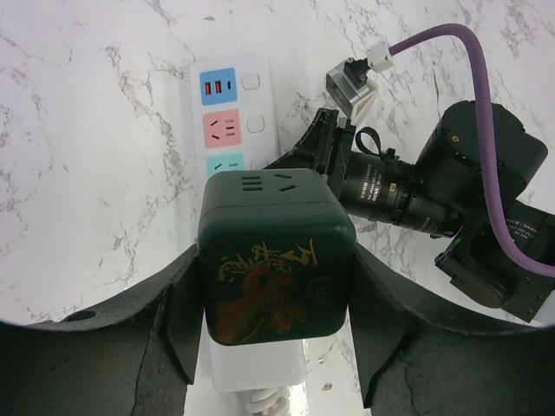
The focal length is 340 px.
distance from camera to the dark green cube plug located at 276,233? Close to 4.4 in.
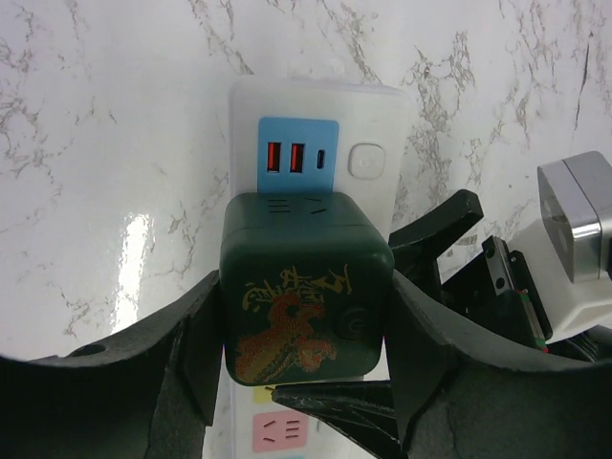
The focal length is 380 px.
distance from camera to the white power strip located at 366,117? Close to 6.2 in.
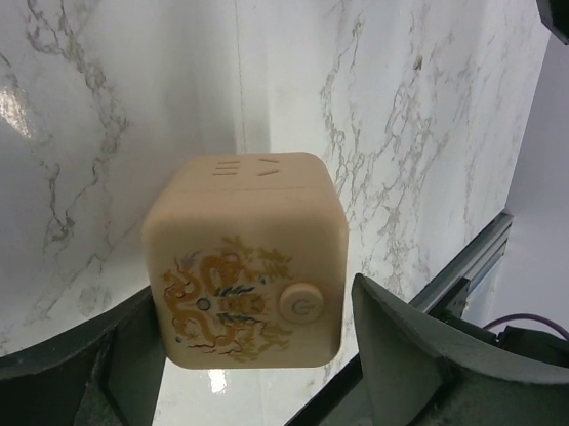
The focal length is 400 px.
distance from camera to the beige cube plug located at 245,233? Close to 4.1 in.
